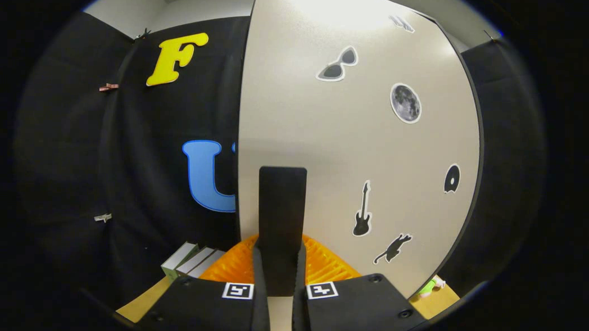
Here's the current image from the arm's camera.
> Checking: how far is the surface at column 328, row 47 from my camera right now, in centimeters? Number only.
16.5
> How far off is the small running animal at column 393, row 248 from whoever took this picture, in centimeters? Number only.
19.8
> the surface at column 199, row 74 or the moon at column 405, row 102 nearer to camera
moon at column 405, row 102
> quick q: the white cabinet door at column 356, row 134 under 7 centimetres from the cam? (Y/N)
N.
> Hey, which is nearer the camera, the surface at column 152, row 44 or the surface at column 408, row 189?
surface at column 408, row 189
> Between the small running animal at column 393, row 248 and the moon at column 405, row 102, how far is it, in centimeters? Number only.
21.1
